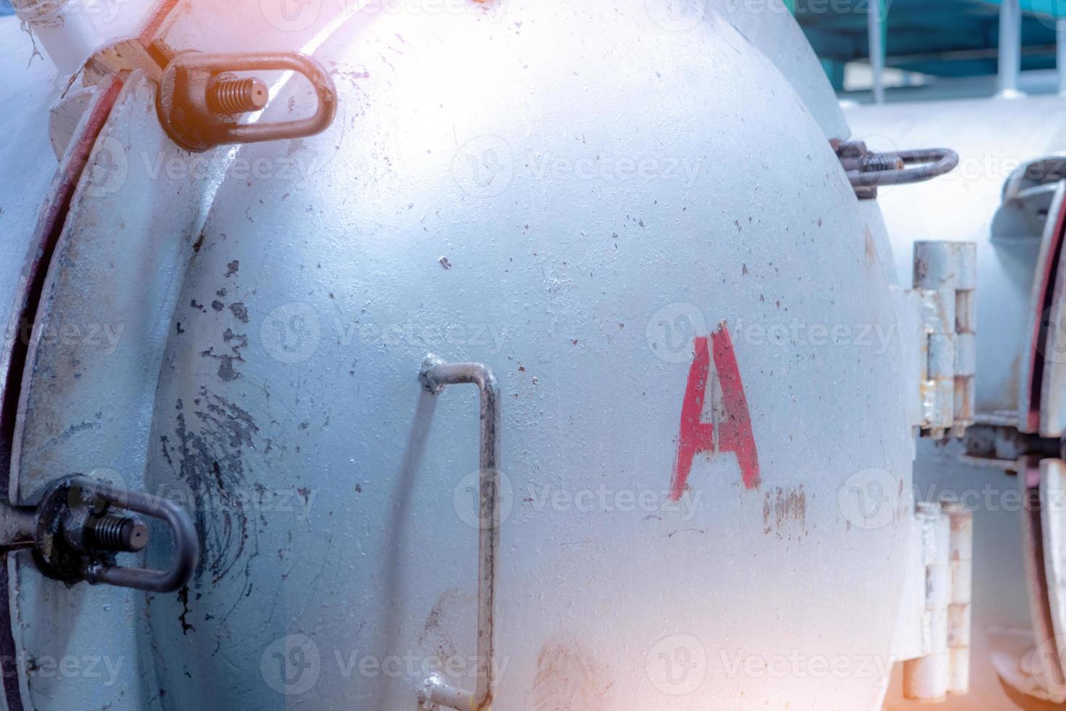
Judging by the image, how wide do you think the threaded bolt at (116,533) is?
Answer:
0.022 meters
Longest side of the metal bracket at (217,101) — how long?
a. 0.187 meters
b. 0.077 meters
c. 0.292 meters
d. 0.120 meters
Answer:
d. 0.120 meters
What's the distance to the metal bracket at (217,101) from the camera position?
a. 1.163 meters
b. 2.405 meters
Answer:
a. 1.163 meters
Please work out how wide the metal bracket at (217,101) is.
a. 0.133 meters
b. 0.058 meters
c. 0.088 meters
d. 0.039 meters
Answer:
b. 0.058 meters
